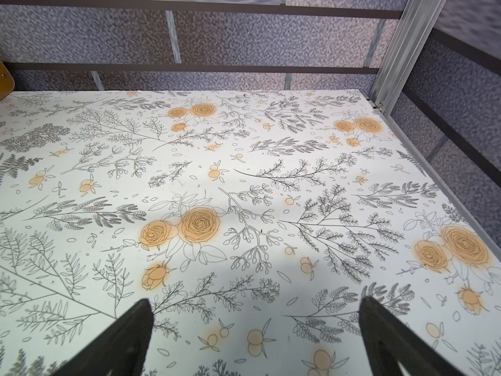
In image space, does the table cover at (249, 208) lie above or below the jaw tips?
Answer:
Above
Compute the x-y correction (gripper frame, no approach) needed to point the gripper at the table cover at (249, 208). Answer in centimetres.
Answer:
Left by 0.6 centimetres, down by 2.7 centimetres
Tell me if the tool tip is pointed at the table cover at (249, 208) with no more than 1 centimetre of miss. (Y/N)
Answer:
N
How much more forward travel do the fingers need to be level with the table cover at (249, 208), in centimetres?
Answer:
Around 12.7 centimetres
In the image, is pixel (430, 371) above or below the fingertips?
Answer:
Below
